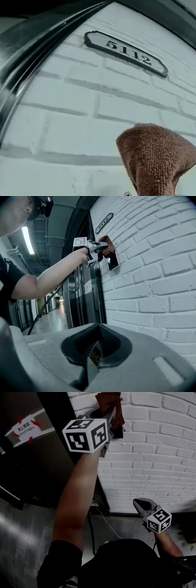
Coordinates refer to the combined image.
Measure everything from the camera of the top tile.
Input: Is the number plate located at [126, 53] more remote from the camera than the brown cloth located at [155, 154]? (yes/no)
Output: yes
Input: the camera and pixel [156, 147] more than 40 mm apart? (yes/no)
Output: yes
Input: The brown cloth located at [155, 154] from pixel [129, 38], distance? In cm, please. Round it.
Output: 51 cm
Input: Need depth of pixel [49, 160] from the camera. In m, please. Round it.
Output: 0.13 m
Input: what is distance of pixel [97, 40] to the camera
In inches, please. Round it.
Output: 14 in
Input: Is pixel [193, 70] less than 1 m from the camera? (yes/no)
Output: yes
